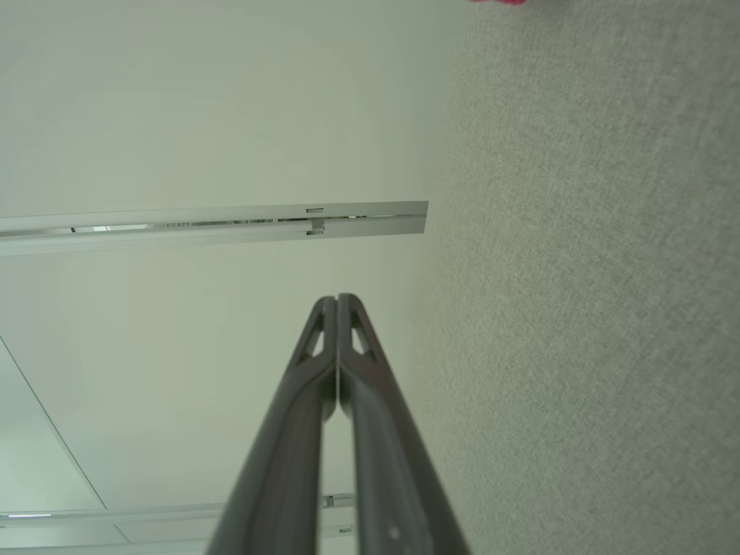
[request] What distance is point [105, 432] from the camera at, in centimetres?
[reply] Somewhere near 97.6 cm.
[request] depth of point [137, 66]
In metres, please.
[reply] About 0.589 m.
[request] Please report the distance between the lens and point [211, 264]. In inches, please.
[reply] 30.9 in from the camera.
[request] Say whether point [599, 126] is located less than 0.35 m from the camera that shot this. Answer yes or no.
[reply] yes
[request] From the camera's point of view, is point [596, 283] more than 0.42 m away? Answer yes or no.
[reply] no
